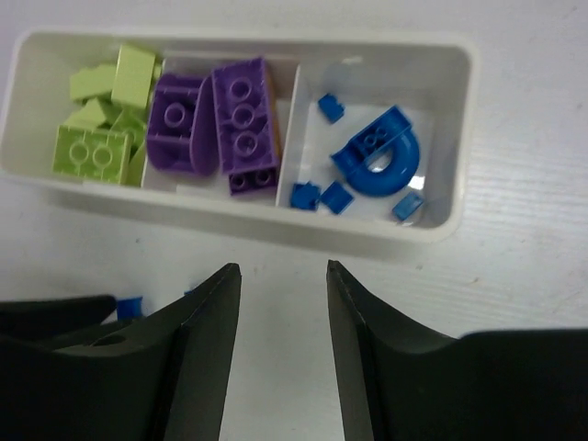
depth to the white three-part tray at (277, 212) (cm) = 17.6
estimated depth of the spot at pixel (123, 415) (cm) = 5.4
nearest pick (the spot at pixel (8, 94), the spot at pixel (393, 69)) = spot at pixel (393, 69)
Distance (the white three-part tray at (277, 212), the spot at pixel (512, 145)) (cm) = 14.8
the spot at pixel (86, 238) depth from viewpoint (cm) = 27.4
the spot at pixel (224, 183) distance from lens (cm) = 24.8
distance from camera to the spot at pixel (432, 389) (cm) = 4.1
